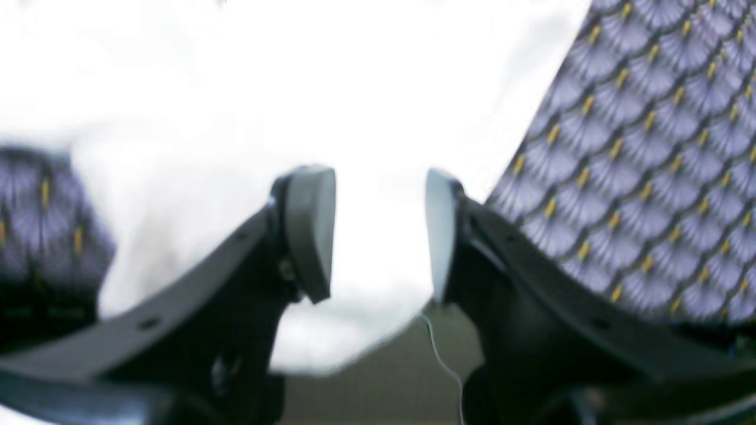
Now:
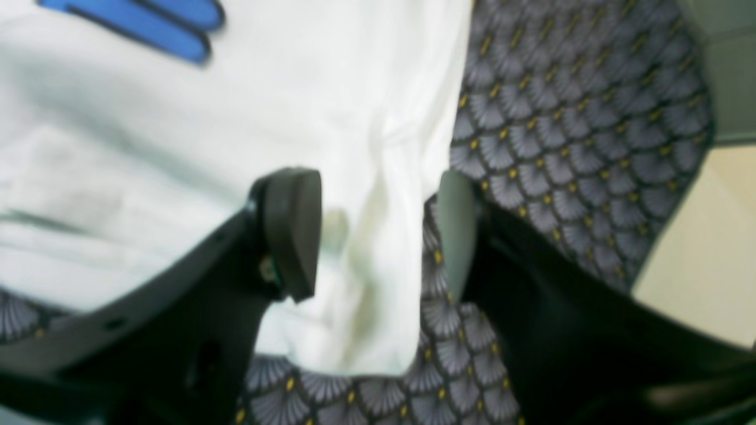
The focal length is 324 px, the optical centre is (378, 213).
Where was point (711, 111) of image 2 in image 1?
out of view
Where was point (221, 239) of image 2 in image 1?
on the gripper
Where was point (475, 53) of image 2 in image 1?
out of view
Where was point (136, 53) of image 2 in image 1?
out of view
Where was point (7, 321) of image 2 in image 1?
out of view
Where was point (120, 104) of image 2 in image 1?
out of view
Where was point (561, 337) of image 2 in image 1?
on the gripper
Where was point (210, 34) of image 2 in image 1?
out of view
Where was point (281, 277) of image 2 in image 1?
on the gripper
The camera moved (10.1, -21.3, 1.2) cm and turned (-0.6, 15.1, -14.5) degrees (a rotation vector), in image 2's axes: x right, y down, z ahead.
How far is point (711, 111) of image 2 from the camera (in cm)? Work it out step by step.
Match in image 1: out of view, so can't triangulate
Depth by eye: about 25.8 cm
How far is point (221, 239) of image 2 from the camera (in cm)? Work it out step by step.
Match in image 1: it moves with the camera, so can't triangulate
Depth by eye: about 7.9 cm
